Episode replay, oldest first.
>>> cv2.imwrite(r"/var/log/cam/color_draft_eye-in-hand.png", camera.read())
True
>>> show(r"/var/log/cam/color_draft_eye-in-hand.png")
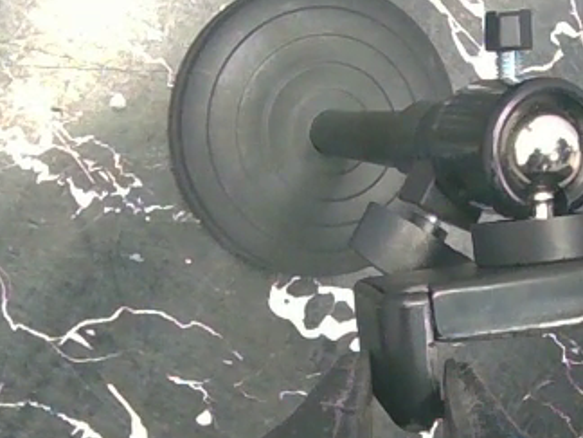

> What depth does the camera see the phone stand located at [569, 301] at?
12.9 cm
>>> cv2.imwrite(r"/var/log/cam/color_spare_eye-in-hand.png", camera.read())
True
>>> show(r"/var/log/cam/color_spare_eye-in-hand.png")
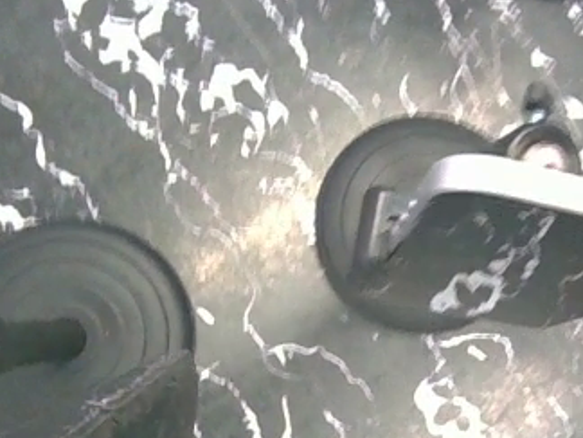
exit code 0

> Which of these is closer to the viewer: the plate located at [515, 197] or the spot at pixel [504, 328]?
The plate located at [515, 197]
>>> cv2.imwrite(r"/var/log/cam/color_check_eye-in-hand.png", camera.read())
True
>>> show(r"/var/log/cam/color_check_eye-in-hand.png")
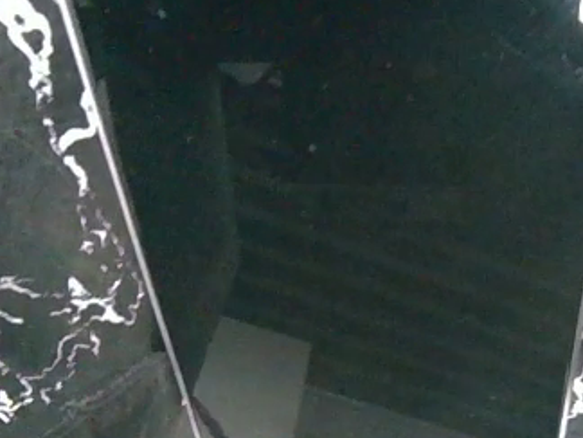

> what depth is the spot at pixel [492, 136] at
11.4 cm
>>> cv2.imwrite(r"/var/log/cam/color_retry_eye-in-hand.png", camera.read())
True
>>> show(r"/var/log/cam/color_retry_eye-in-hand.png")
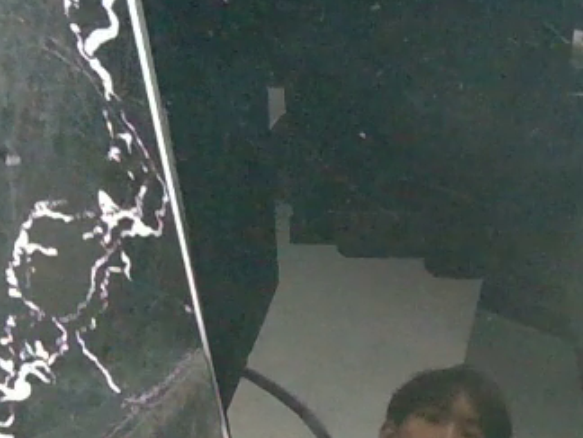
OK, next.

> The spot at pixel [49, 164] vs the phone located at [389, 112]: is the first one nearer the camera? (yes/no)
No
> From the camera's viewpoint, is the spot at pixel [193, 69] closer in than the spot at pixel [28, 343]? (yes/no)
Yes
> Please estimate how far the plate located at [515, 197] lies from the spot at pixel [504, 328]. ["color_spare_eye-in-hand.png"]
27.3 cm
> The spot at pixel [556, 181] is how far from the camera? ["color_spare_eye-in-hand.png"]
14.8 cm
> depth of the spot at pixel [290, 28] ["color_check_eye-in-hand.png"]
11.0 cm
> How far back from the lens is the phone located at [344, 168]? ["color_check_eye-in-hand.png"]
12.1 cm
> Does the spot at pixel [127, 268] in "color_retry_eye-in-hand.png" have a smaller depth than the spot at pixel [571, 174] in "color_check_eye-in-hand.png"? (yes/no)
No
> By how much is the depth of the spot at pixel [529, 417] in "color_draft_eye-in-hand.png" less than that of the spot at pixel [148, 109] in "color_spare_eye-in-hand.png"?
5.9 cm
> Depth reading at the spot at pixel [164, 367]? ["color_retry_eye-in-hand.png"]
17.5 cm
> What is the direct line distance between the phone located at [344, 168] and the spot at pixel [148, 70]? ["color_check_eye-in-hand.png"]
3.1 cm
